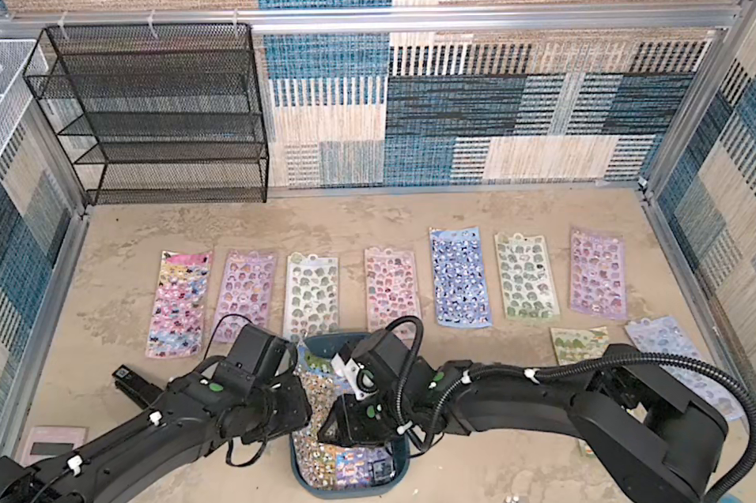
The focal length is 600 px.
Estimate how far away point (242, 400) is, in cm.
64.6
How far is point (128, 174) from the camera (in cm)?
120.6
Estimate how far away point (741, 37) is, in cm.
97.9
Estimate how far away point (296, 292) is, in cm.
106.7
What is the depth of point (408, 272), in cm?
109.8
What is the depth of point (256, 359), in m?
0.687
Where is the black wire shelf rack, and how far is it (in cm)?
(137, 113), 112.1 cm
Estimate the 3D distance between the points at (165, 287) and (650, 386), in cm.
81.6
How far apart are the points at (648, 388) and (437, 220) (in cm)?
70.1
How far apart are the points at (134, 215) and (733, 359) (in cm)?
113.1
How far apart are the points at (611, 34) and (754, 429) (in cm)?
75.3
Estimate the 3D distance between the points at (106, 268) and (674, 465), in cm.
96.4
